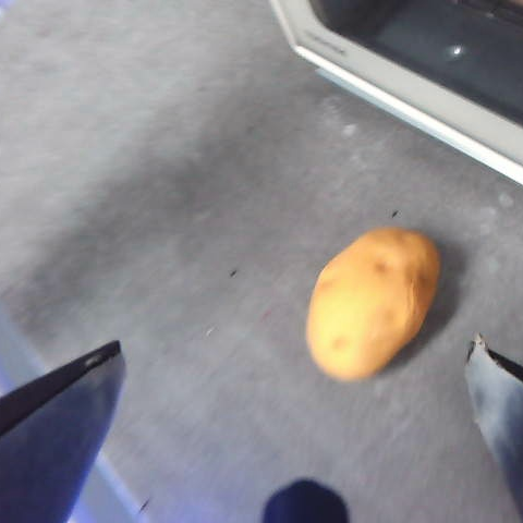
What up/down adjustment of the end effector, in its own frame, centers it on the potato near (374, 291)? Down 0.038 meters
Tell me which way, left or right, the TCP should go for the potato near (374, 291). Right
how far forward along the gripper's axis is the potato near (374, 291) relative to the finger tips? ~0.123 meters
